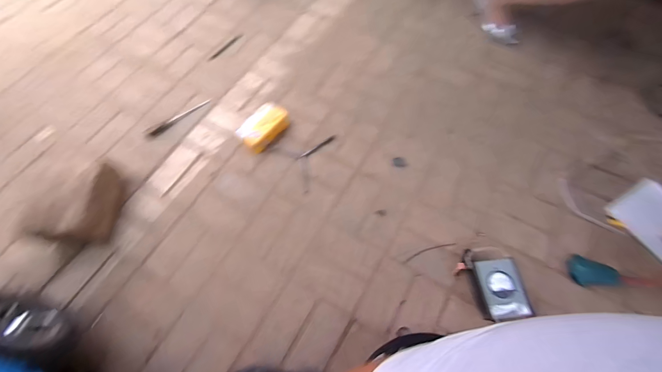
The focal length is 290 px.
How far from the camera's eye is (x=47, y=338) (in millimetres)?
620

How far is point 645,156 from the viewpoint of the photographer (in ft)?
2.995

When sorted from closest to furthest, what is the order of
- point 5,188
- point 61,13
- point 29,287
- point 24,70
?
1. point 29,287
2. point 5,188
3. point 24,70
4. point 61,13

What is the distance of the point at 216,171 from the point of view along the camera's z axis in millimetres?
952

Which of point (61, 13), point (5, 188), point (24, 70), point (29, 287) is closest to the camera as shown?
point (29, 287)

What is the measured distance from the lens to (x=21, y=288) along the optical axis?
2.642ft

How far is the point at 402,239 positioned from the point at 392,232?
3.4 centimetres

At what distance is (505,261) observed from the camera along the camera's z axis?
2.414ft

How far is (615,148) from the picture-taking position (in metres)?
0.945

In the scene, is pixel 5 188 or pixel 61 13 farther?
pixel 61 13

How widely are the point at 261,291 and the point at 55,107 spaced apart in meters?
1.072

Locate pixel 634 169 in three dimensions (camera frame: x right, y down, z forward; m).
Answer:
(0.934, -0.051, 0.878)

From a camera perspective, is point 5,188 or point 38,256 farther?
point 5,188

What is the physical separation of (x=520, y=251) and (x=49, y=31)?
204.7 centimetres

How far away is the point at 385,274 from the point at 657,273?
28.99 inches

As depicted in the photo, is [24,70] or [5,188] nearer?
[5,188]

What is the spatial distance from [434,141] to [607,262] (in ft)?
1.914

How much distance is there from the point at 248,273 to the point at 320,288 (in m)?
0.211

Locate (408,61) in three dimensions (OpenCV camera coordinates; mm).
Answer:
(297, -482, 1101)

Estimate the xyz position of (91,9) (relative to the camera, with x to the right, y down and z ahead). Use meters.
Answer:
(-1.094, -0.805, 1.305)

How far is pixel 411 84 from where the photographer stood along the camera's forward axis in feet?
3.591

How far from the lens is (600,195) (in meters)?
0.924

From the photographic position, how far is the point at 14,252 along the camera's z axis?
795 mm
